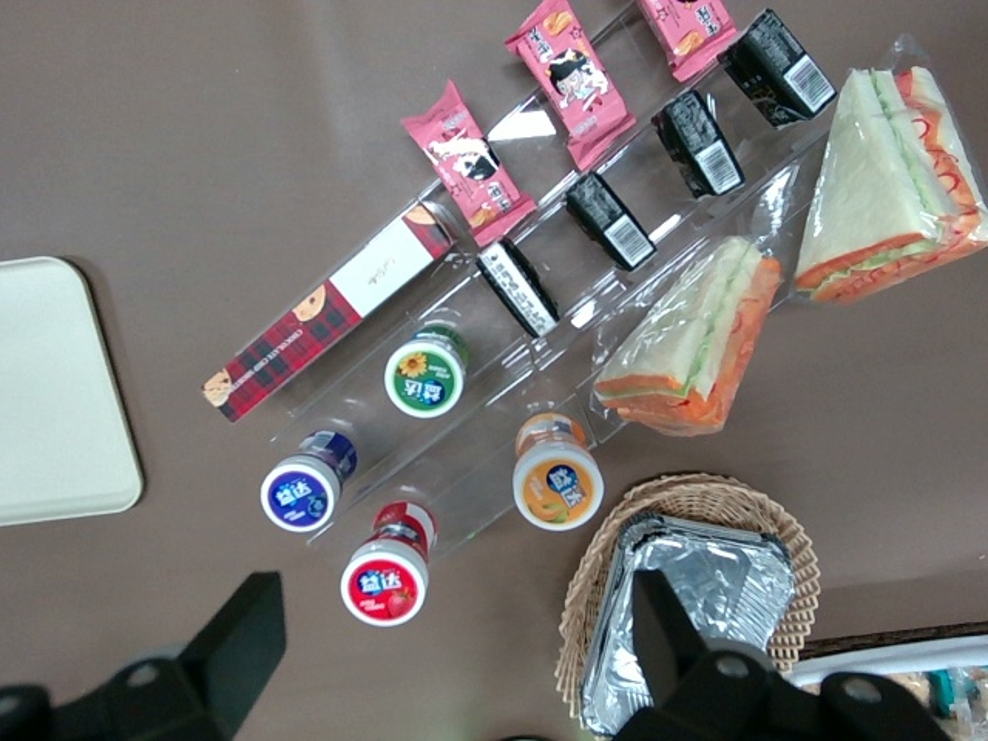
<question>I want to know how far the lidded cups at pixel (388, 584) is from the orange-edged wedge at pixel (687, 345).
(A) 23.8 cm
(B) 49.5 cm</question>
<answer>(A)</answer>
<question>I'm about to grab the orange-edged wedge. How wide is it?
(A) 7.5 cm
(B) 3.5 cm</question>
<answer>(A)</answer>
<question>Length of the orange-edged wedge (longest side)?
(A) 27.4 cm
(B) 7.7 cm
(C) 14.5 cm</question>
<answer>(C)</answer>
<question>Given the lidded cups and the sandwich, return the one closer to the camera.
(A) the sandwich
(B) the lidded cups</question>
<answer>(A)</answer>
